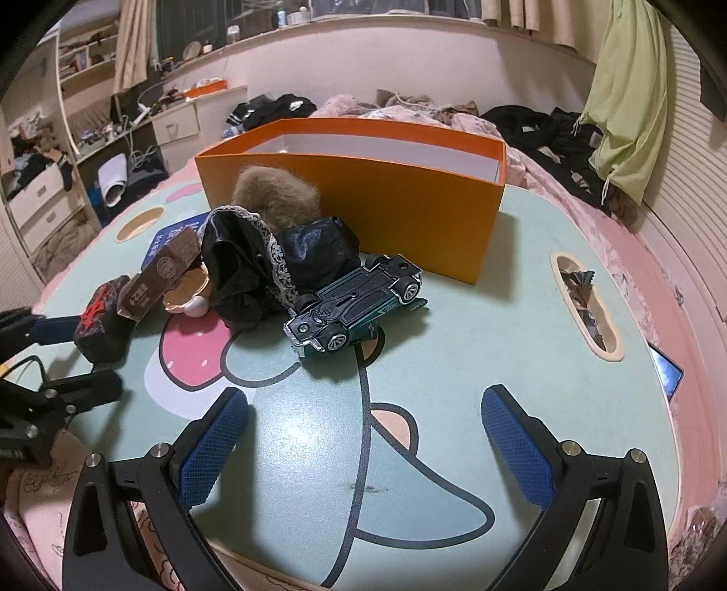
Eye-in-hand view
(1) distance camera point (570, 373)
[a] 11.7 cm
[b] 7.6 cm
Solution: [a] 11.7 cm
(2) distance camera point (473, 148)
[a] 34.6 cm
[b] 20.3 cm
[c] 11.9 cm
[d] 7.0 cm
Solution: [b] 20.3 cm
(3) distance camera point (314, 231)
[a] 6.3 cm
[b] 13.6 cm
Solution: [b] 13.6 cm
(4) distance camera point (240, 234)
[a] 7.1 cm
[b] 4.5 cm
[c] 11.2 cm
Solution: [c] 11.2 cm
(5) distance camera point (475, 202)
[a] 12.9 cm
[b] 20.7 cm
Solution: [a] 12.9 cm
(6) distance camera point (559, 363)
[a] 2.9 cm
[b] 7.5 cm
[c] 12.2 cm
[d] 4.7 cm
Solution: [c] 12.2 cm
